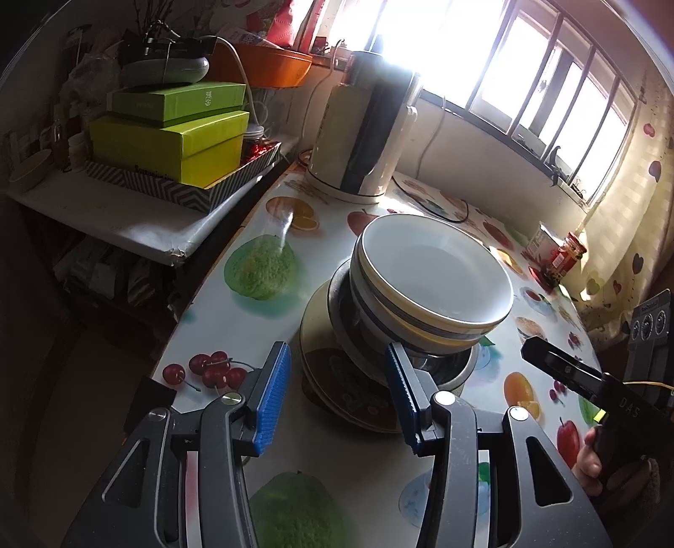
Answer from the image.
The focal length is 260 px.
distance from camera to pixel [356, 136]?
Its depth is about 31.8 centimetres.
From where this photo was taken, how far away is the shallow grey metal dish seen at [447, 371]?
The camera is 16.0 centimetres from the shallow grey metal dish seen at [447, 371].
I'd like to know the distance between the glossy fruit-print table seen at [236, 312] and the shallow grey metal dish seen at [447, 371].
Close to 17.5 centimetres.
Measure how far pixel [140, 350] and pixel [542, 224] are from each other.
Approximately 121.6 centimetres.
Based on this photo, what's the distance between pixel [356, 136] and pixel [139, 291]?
That's roughly 48.8 centimetres.
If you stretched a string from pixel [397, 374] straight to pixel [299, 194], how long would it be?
It comes to 33.3 centimetres.
